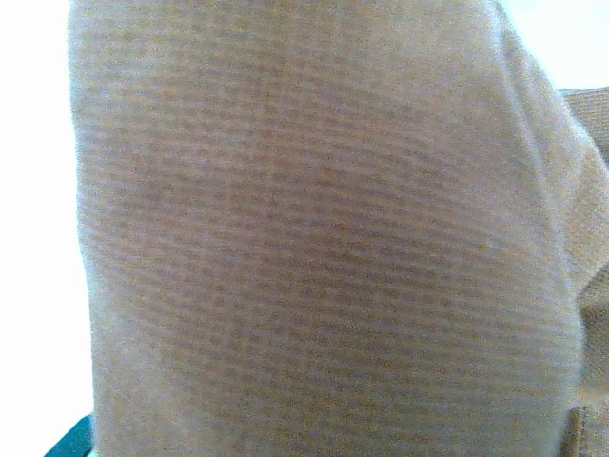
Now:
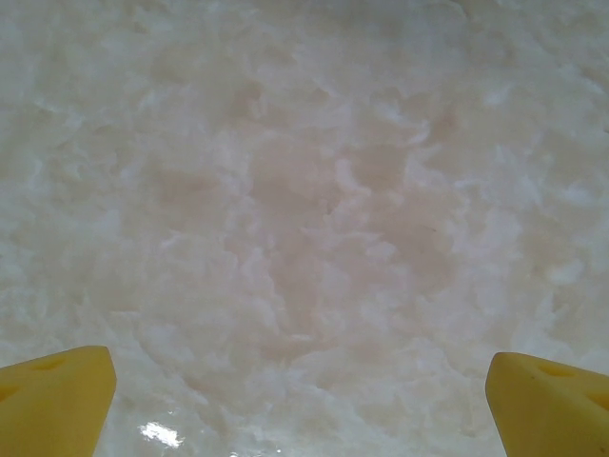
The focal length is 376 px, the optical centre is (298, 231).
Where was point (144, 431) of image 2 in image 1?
out of view
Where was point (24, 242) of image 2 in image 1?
out of view
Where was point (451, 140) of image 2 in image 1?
out of view
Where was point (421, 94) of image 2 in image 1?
out of view
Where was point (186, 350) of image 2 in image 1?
out of view
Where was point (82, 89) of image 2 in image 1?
out of view
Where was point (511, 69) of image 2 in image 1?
out of view
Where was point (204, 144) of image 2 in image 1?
out of view
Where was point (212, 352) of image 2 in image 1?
out of view
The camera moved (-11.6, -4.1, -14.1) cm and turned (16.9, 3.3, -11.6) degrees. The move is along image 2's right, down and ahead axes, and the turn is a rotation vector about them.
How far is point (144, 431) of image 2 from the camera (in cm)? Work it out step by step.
Match in image 1: out of view, so can't triangulate
Depth ≈ 27.3 cm
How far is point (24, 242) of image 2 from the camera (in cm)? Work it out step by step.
Match in image 1: out of view, so can't triangulate
Depth ≈ 27.8 cm
